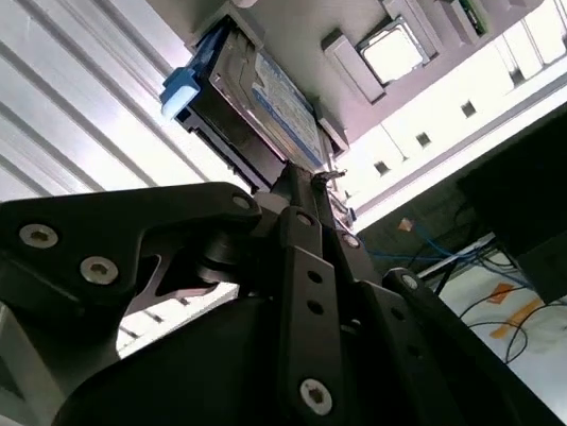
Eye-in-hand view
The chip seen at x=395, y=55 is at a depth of 29.1 cm.
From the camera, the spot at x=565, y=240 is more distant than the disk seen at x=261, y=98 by 77.4 cm.
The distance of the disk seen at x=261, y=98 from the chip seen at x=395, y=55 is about 13.6 cm.
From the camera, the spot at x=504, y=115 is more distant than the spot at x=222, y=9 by 8.8 cm.
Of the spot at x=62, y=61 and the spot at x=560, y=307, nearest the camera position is the spot at x=62, y=61.
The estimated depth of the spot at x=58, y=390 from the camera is 6.3 cm.
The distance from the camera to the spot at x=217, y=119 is 16.8 cm.
